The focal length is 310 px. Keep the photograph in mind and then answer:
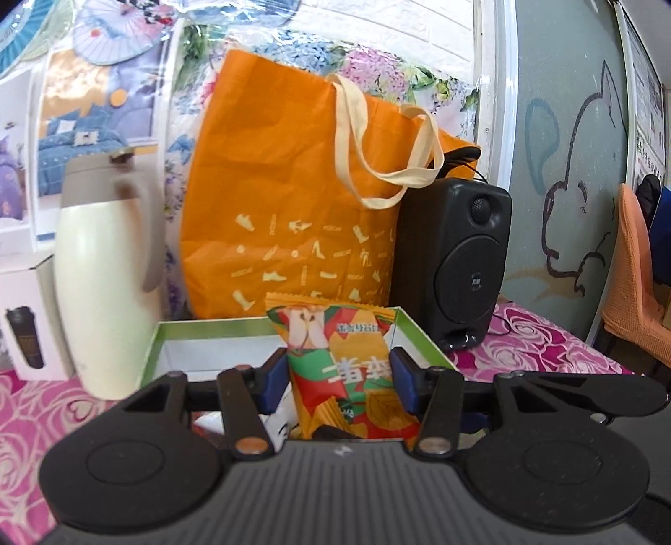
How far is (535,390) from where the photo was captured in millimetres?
81

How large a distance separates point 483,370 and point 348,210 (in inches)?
10.86

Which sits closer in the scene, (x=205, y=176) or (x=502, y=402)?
(x=502, y=402)

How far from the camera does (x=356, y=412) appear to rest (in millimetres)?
128

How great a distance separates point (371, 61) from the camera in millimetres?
363

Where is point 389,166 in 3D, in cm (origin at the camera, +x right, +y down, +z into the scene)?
(5.7, -14.7, 38.8)

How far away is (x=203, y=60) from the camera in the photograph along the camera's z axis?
28.7 cm

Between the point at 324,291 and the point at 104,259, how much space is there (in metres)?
0.261

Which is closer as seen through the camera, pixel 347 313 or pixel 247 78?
pixel 347 313

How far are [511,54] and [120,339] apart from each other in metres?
0.759

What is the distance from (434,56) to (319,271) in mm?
402

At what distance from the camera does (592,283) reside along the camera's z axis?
2.978ft

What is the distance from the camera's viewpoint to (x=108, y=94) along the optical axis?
25.2cm

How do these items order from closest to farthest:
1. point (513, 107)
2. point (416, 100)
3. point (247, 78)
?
point (247, 78) < point (416, 100) < point (513, 107)

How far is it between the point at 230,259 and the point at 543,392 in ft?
1.011

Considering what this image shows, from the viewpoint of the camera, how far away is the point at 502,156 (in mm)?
491

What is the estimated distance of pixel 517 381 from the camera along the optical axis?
0.088m

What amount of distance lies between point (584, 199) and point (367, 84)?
751 mm

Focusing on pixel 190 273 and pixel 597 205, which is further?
pixel 597 205

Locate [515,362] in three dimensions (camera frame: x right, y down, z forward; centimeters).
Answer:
(24.8, 12.3, 39.8)

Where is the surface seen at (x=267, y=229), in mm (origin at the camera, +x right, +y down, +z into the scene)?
(-87, -55, 335)

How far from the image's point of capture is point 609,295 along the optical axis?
80.7 cm

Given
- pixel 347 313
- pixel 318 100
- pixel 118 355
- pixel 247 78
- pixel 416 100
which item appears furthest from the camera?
pixel 416 100
